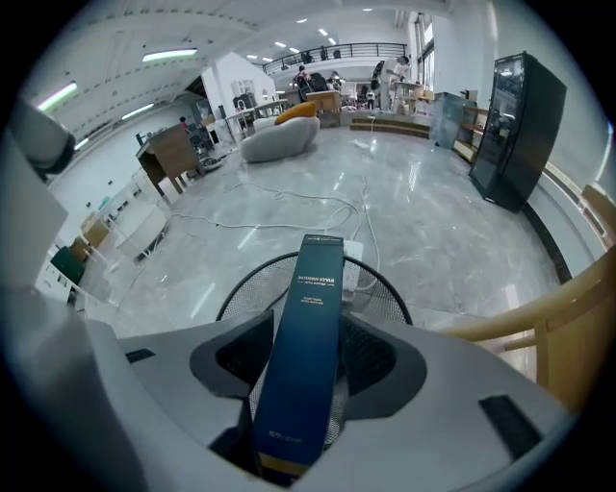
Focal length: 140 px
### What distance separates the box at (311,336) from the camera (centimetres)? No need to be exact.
8

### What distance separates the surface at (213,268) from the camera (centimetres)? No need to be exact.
55

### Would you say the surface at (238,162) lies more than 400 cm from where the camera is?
No.

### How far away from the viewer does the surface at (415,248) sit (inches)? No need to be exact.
19

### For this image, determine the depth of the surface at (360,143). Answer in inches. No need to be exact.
56

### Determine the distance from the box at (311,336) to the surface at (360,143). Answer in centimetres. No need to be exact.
192

